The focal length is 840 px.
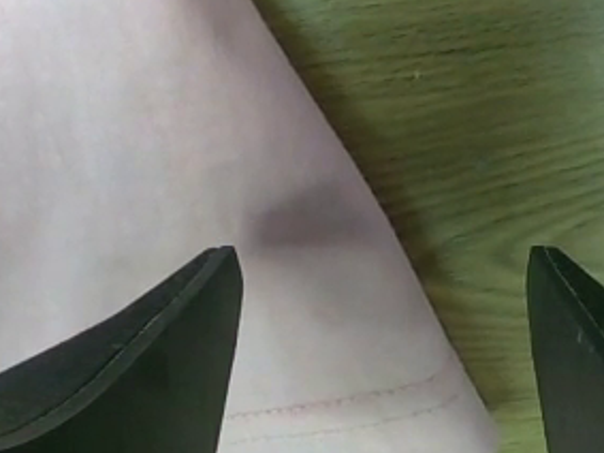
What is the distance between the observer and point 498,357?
0.181 m

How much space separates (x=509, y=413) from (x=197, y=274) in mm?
91

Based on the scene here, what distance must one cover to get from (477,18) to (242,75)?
0.044m

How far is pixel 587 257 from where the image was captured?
16.4cm

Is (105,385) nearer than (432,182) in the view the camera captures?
Yes

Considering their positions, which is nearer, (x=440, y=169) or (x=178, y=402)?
(x=178, y=402)

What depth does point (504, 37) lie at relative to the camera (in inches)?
5.64

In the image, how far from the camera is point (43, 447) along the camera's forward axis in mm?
78

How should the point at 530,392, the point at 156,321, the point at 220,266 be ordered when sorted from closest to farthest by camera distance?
1. the point at 156,321
2. the point at 220,266
3. the point at 530,392

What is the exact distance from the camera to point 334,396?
178 millimetres

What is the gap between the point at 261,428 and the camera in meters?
0.186

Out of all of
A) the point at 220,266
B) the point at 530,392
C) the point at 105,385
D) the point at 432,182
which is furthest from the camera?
the point at 530,392

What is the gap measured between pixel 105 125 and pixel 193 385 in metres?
0.065

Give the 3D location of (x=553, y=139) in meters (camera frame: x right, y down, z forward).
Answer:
(0.047, -0.016, 0.152)

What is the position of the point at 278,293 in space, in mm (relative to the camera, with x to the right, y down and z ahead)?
(-4, 13, 173)

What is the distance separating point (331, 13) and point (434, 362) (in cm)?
7.2

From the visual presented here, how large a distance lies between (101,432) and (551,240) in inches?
4.02

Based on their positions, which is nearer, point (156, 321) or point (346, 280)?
point (156, 321)

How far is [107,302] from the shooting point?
19.0 centimetres

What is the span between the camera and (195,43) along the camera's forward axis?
15.4cm

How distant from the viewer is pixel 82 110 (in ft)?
0.548

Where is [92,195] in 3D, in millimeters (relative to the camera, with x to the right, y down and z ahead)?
(-42, -7, 177)

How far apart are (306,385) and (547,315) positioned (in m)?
0.067
